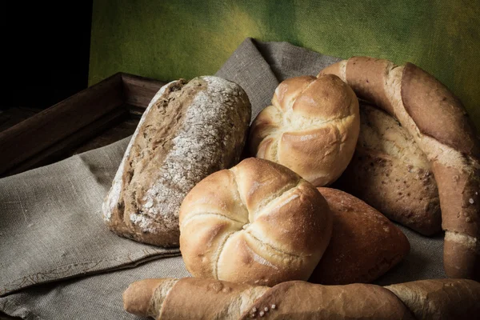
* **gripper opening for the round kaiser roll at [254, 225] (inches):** 3.7
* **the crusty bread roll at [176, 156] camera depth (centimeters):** 56.6
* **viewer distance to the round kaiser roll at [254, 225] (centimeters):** 48.2
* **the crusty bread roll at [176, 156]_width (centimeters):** 6.3
